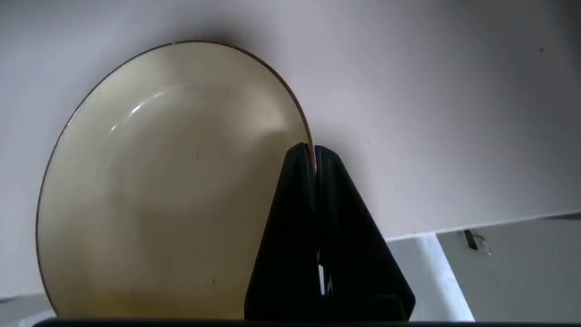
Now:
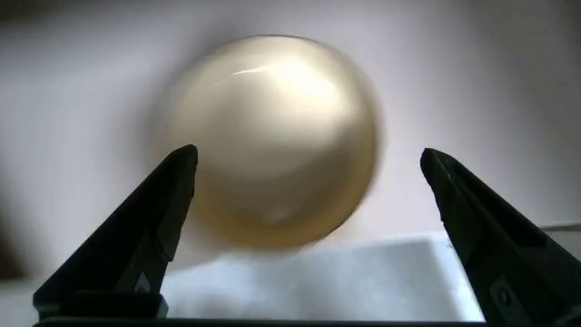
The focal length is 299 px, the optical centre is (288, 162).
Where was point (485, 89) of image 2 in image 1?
[448, 64]
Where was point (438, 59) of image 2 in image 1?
[392, 30]
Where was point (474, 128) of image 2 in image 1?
[436, 112]
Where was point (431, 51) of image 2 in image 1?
[384, 21]
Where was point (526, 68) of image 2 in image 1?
[494, 36]
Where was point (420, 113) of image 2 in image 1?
[374, 98]
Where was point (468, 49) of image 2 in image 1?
[428, 16]
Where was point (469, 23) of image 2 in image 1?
out of view
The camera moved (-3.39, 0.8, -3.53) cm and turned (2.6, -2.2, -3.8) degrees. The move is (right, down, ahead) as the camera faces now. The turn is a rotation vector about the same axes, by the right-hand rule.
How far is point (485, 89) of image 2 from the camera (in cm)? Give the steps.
In image 1: (448, 64)
Lens distortion: small
Without the rotation = (448, 64) rotated by (-2.6, 2.2, 3.8) degrees = (467, 88)
Parallax in x = 467 - 485 = -18 px
Pixels from centre = 467 - 288 = 179 px
Depth = (focal length * move right - pixels from centre * move ahead) / parallax = (299 * (-3.39) - 179 * (-3.53)) / (-18) = (-1013.61 - (-631.87)) / (-18) = -381.74 / (-18) = 21.2 cm
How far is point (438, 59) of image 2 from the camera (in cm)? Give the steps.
In image 1: (392, 30)
Lens distortion: small
Without the rotation = (392, 30) rotated by (-2.6, 2.2, 3.8) degrees = (411, 52)
Parallax in x = 411 - 438 = -27 px
Pixels from centre = 411 - 288 = 123 px
Depth = (focal length * move right - pixels from centre * move ahead) / parallax = (299 * (-3.39) - 123 * (-3.53)) / (-27) = (-1013.61 - (-434.19)) / (-27) = -579.42 / (-27) = 21.5 cm
